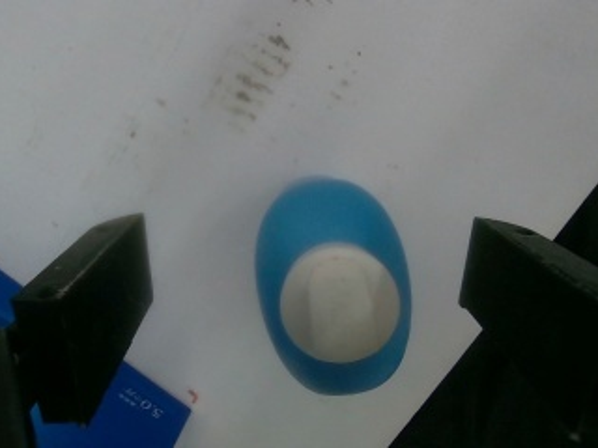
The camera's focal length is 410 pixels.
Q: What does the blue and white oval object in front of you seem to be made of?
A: Plastic
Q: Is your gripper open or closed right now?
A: Open
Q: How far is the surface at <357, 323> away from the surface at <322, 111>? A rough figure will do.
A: roughly 20cm
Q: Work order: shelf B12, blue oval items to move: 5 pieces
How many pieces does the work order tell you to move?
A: 5 pieces
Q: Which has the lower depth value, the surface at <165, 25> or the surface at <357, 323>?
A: the surface at <357, 323>
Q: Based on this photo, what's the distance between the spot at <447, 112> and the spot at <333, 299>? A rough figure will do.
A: roughly 22cm
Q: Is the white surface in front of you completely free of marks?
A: No
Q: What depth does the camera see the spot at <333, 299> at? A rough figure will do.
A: roughly 12cm
